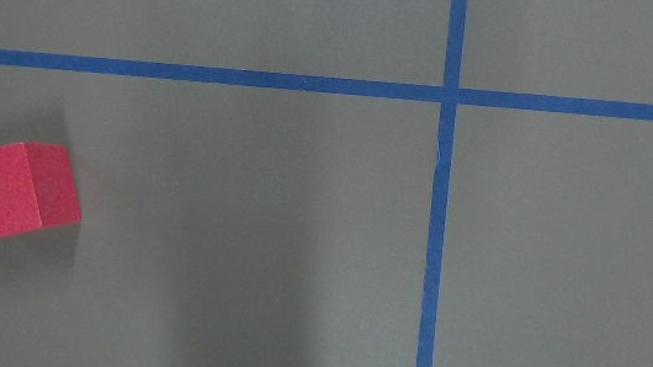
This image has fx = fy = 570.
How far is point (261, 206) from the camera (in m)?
0.37
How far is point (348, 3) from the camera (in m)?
0.37
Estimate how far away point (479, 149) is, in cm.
36.2
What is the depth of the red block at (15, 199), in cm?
32.7
